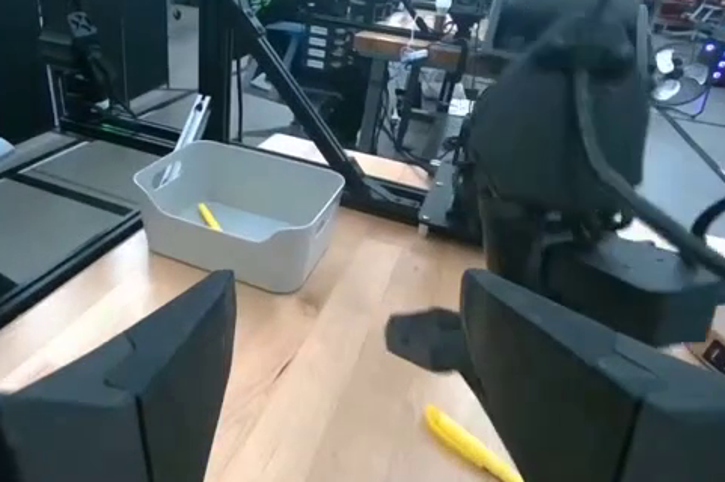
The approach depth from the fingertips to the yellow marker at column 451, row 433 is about 0.19 metres.
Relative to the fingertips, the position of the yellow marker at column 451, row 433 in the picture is lower.
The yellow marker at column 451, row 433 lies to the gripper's right.
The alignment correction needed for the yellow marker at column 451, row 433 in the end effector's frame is 0.11 metres right and 0.23 metres down.
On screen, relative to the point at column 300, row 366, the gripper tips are higher.
